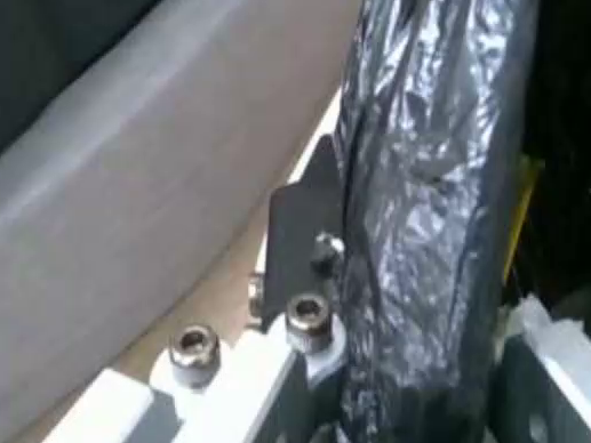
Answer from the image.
Operator: Taking depth into account, what's the distance between the spot at pixel 153,343 and the spot at pixel 127,17 in centimeters?
Robot: Around 20.6 cm.
Operator: the spot at pixel 127,17 further from lens than the spot at pixel 241,120
(Y/N)
Robot: N.
Operator: the camera and the spot at pixel 117,135 less than 80 cm apart? (Y/N)
Robot: Y.
Operator: how far away is the spot at pixel 117,135 from the spot at pixel 93,130
I need it in centimeters.
Robot: Around 1.6 cm.
Operator: Depth of the spot at pixel 125,249 from the viewer in centimeters?
Robot: Around 40.7 cm.
Operator: At what distance from the camera does the spot at pixel 153,343 appear in centimeters?
Robot: Around 47.0 cm.
Operator: So how far is the spot at pixel 125,249 from the spot at pixel 241,120 in centimeters?
Robot: Around 12.3 cm.
Operator: Range to the spot at pixel 93,130 in centimeters?
Robot: Around 35.8 cm.
